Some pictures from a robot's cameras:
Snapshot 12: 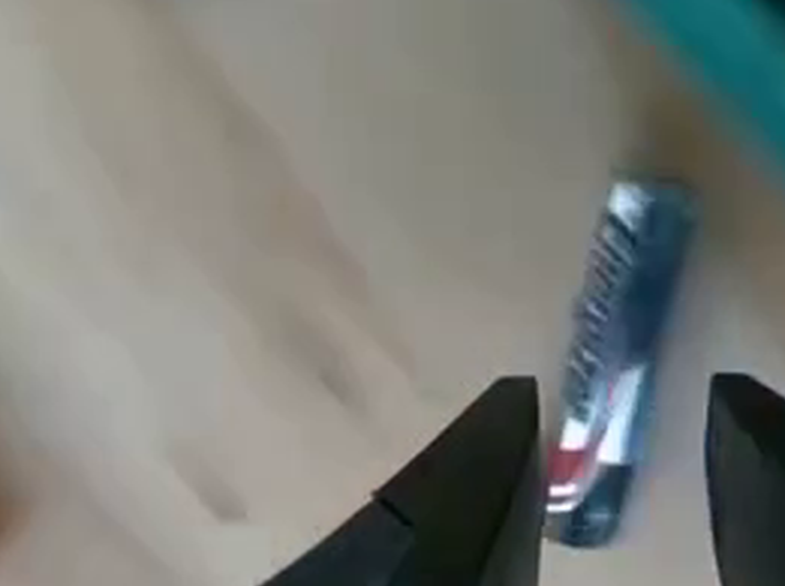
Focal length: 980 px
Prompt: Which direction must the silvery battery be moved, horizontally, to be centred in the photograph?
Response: left

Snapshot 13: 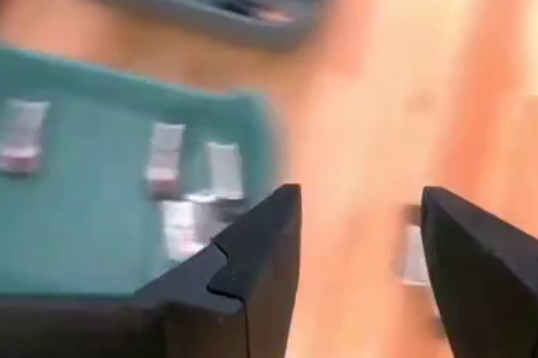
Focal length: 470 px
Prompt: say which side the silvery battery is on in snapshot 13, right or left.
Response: left

